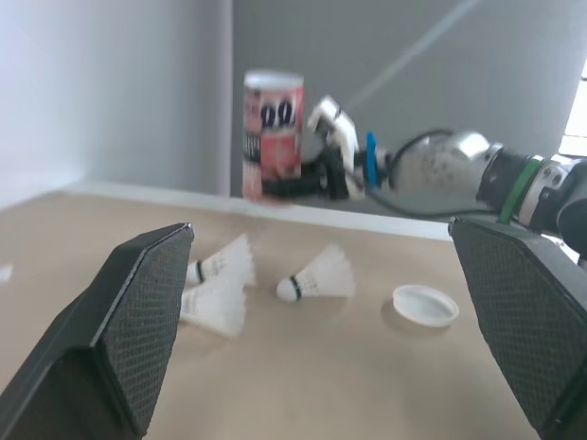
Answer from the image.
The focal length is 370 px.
Give me the depth of the spot at (275, 301). Give it in cm. Digits only.
Answer: 39.0
is the spot at (138, 23) closer than 40 cm to the camera
Answer: No.
Checking: how far is the spot at (284, 238) from my camera right now (cm)? Digits only.
Answer: 53.9
the spot at (343, 141) further from lens than the spot at (557, 320)
Answer: Yes.
In this picture, how far from the camera is the spot at (134, 285) (cm)? Digits only.
Answer: 6.6
What is the distance between the camera and the spot at (434, 171) (cm)? Digits only.
Answer: 39.1
Distance between the spot at (275, 301) and the spot at (343, 141) please
Give it in cm. Digits only.
Answer: 19.0
